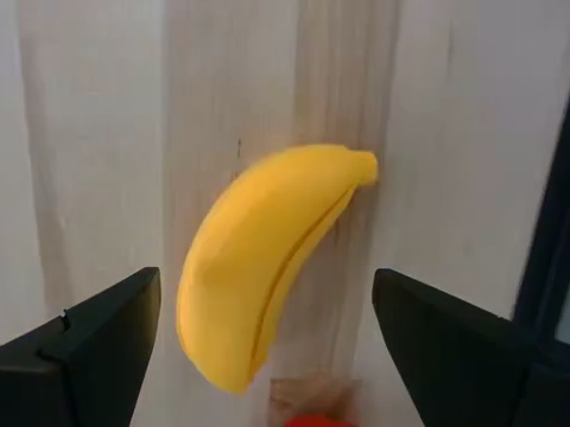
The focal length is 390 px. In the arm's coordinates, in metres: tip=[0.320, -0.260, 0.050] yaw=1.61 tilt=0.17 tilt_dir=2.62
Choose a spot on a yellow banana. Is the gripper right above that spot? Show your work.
Yellow banana: pixel (260, 261)
Going straight down, the gripper lands at: (259, 264)
Gap right in the picture: about 0.000 m
Gap up in the picture: about 0.001 m
Picture right, in the arm's axes = (cos(yaw), sin(yaw)) = (cos(1.61), sin(1.61)) = (-0.039, 0.999)
Picture up, in the arm's axes = (-sin(yaw), cos(yaw)) = (-0.999, -0.039)
Move = gap right * picture right + gap up * picture up = 0.000 * (-0.039, 0.999) + 0.001 * (-0.999, -0.039) = (-0.001, 0.000) m
Goal = tip + move = (0.320, -0.260) + (-0.001, 0.000) = (0.319, -0.260) m
Length of the move = sqrt((-0.001)^2 + 0.000^2) = 0.001 m
Lined up (within 0.02 m)? 0.001 < 0.02, so yes
